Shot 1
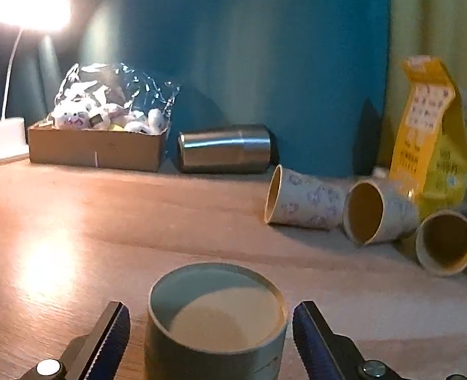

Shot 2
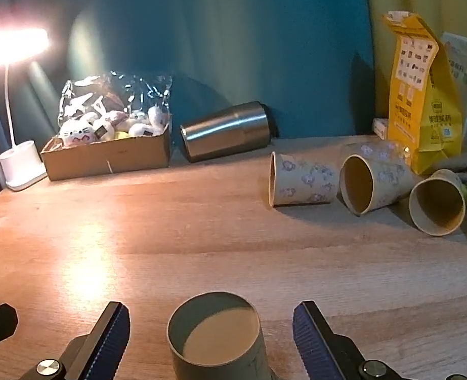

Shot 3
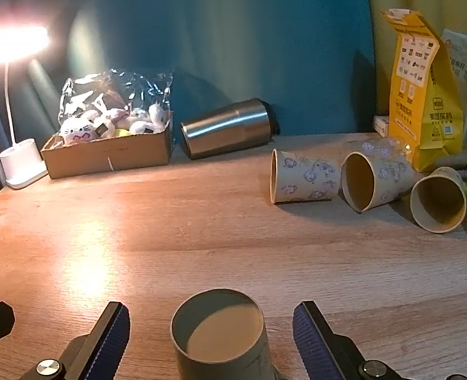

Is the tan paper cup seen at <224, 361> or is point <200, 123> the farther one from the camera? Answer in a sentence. It's point <200, 123>.
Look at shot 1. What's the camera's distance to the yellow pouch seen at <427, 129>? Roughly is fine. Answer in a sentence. The yellow pouch seen at <427, 129> sits about 43 centimeters away.
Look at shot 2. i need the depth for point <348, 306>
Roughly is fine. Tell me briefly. Looks like 26 centimeters.
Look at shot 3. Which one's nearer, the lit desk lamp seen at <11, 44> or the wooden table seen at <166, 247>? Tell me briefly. the wooden table
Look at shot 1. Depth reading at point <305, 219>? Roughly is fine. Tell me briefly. Close to 36 centimeters.
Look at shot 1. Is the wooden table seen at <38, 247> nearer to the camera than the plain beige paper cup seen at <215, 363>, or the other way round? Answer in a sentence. It's the plain beige paper cup.
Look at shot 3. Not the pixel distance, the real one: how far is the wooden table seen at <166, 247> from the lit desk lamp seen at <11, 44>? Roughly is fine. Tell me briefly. About 49 centimeters, straight-line.
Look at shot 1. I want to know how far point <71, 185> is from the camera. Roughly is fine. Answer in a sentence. I'd say 42 centimeters.
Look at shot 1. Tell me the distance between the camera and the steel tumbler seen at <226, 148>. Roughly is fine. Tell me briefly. Around 52 centimeters.
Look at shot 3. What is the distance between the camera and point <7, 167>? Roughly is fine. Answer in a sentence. It's roughly 55 centimeters from the lens.
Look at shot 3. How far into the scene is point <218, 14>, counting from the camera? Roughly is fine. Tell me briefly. About 54 centimeters from the camera.
